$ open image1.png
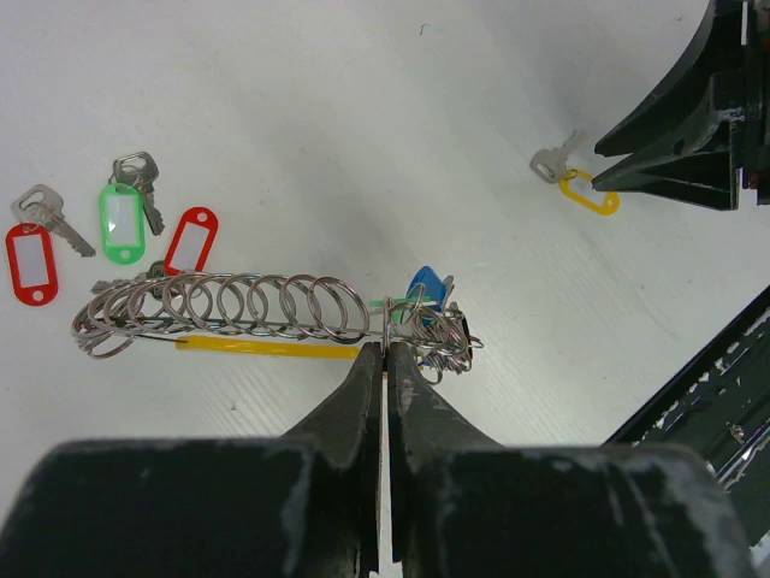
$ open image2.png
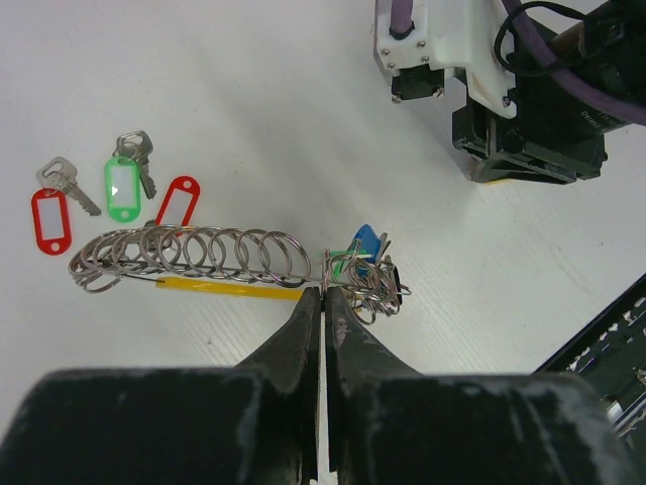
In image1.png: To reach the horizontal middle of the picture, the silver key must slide left.
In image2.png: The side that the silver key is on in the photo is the left.
